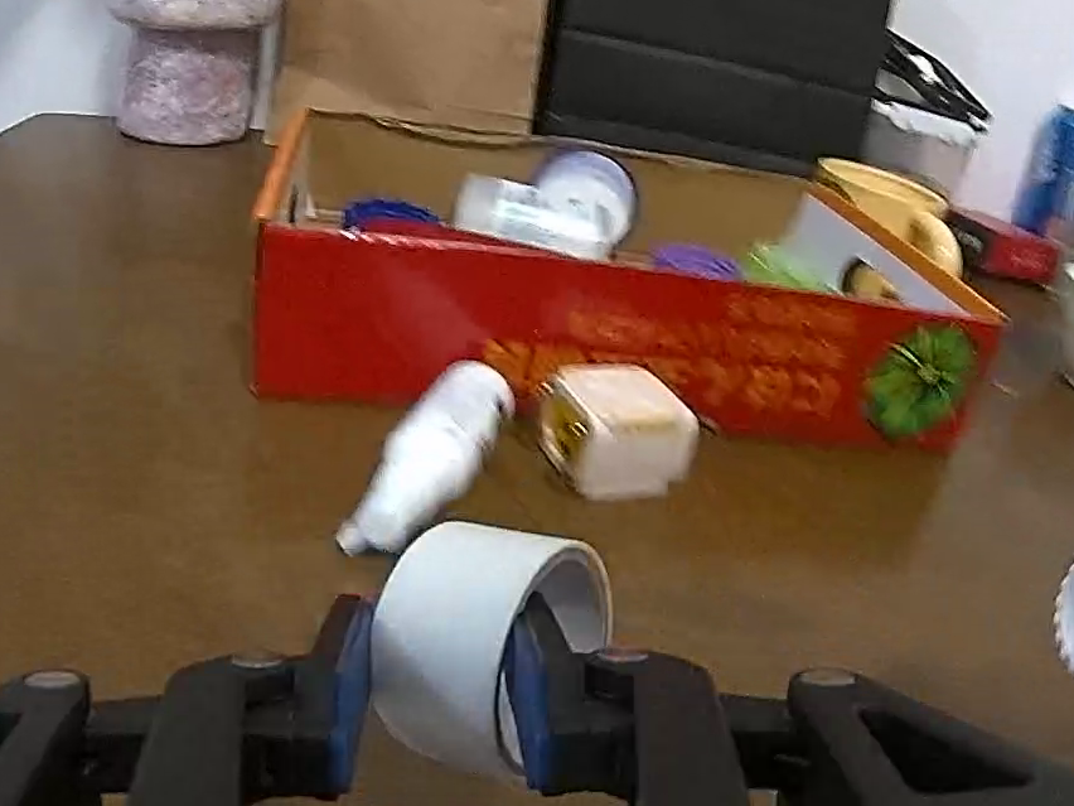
From the camera's angle, does the plug adapter head right if it's pushed away from the spray bottle near [434, 458]?

Yes.

Which way in the image would the plug adapter need to slide to cover the spray bottle near [434, 458], left or right?

Left.

If this image loads line by line from the bottom up, which of the spray bottle near [434, 458] or the white tape roll appears on screen first?

The white tape roll.

Rotating the picture 90 degrees counterclockwise, which would sit farther right, the white tape roll or the plug adapter?

The white tape roll.

